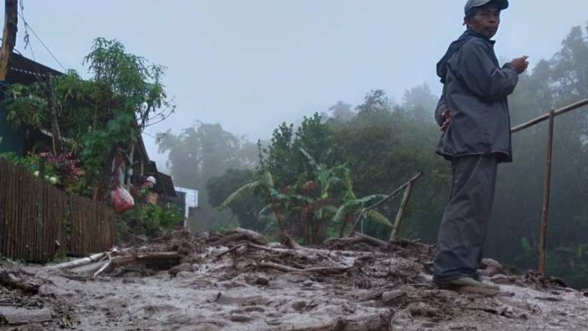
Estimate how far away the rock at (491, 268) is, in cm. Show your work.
Endpoints: (479, 269), (503, 269)
Actual size ≈ 18.3 cm
Size in pixels = 503 - 479 = 24 px
Focal length ≈ 590 px
Depth = focal length · actual size / size in pixels = 590 · 18.3 / 24 = 449.9 cm
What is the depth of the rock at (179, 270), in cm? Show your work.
Endpoints: (168, 273), (191, 264)
Actual size ≈ 19.1 cm
Size in pixels = √((191 - 168)² + (273 - 264)²) = 25 px
Depth = focal length · actual size / size in pixels = 590 · 19.1 / 25 = 450.8 cm
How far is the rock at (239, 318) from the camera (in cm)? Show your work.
Endpoints: (228, 316), (253, 319)
Actual size ≈ 10.0 cm
Size in pixels = √((253 - 228)² + (319 - 316)²) = 25 px
Depth = focal length · actual size / size in pixels = 590 · 10.0 / 25 = 236.0 cm
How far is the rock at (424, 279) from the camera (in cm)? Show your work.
Endpoints: (415, 277), (433, 280)
Actual size ≈ 11.2 cm
Size in pixels = √((433 - 415)² + (280 - 277)²) = 18 px
Depth = focal length · actual size / size in pixels = 590 · 11.2 / 18 = 367.1 cm
